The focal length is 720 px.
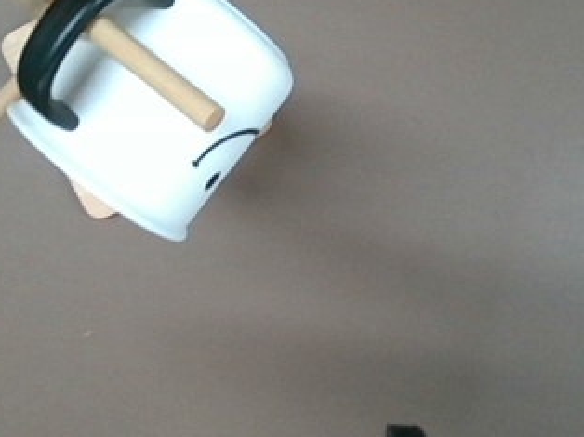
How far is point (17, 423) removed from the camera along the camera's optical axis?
55.7 cm

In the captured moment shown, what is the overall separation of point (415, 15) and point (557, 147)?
15.0 cm

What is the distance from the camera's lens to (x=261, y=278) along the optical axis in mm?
568

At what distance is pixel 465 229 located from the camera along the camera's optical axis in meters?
0.58

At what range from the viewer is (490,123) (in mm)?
576

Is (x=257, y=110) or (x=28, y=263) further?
(x=28, y=263)

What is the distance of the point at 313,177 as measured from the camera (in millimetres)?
567

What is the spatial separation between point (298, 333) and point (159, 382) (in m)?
0.12

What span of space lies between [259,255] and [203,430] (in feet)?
0.47

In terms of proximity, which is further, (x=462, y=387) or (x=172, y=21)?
(x=462, y=387)

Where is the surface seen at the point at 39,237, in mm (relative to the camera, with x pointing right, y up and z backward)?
(-199, -15, -553)

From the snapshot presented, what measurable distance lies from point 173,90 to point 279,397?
0.39m

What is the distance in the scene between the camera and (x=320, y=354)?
0.57 meters

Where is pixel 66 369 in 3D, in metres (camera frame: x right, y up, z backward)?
(-0.179, -0.119, -0.559)

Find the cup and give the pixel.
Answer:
(166, 101)

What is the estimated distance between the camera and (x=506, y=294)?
0.58 m

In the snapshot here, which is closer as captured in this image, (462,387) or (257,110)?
(257,110)

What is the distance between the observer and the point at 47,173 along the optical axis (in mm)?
552
